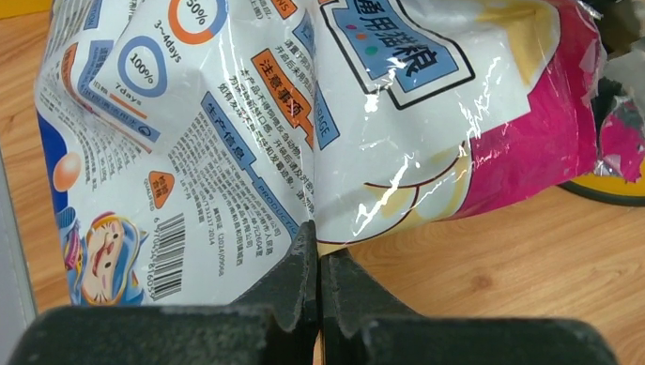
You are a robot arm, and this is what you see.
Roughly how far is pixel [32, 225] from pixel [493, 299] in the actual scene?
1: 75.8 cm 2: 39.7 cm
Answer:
2
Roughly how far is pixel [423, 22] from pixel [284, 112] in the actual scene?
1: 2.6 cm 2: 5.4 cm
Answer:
2
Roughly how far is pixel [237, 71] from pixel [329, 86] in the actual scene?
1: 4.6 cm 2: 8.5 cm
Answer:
1
